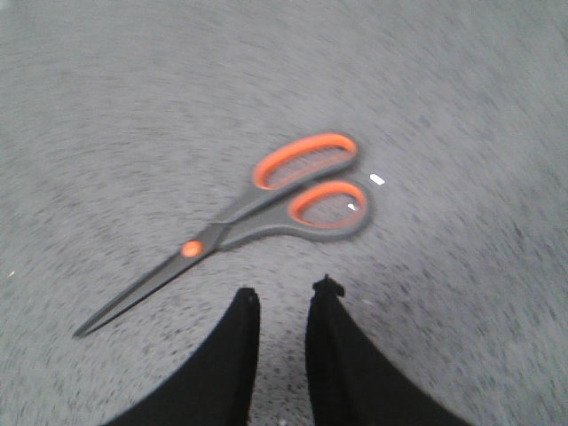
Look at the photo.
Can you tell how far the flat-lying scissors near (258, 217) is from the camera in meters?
0.265m.

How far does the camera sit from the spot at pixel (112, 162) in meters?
0.316m.

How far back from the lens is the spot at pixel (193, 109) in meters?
0.329m.

